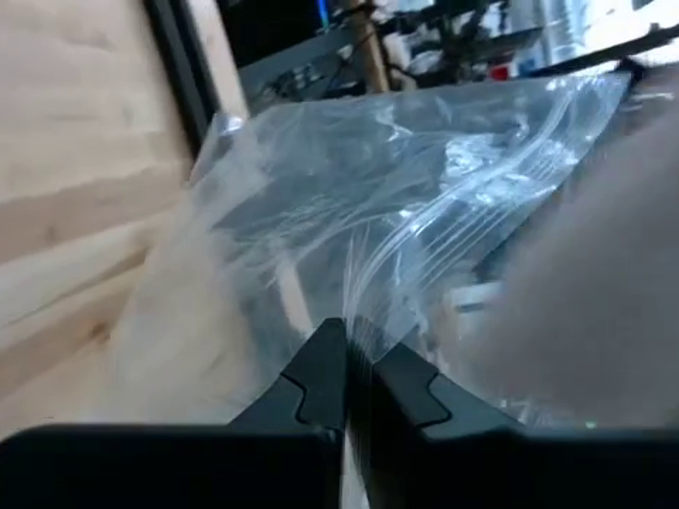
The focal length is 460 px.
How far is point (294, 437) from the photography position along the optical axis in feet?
0.112

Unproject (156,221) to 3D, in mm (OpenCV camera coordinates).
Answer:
(-197, -36, 478)

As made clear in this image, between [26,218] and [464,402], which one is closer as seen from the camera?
[464,402]

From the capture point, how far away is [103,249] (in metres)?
0.407

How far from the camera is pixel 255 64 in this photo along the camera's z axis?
7.373ft

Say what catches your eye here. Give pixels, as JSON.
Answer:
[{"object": "crinkly clear plastic bag", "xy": [416, 212]}]

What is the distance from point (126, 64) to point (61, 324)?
0.294 metres

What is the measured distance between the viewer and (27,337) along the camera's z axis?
0.325 metres

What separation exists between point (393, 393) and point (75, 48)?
48.8cm

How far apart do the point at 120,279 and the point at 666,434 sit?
0.448m

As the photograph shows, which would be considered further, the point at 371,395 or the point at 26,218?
the point at 26,218

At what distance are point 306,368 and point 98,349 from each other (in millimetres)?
373

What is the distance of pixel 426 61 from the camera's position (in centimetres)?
243.3

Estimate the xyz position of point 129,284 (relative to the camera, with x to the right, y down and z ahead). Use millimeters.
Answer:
(-203, 29, 427)

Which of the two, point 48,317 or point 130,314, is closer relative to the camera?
point 48,317

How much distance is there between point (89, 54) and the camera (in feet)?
1.428

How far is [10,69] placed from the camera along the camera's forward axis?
352 mm

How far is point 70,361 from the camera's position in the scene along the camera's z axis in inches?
13.91
